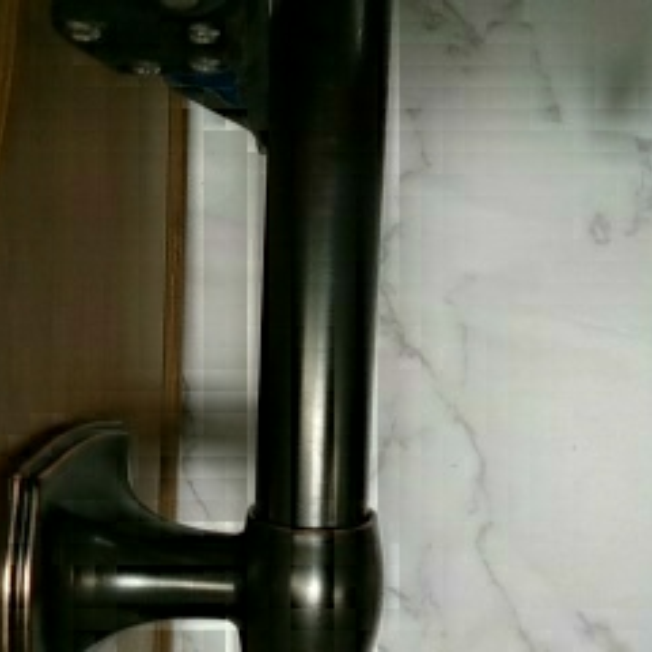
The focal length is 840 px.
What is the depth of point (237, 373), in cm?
23.5
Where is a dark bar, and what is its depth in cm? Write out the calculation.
Location: (327, 33)
Edge pixels: (265, 261), (376, 264)
Apparent span = √((376 − 265)² + (264 − 261)²) = 111 px
Real span ≈ 2.0 cm
Distance = focal length × real span / apparent span = 840 × 2.0 / 111 = 15.1 cm
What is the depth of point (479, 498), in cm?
22.7
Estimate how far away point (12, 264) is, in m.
0.143
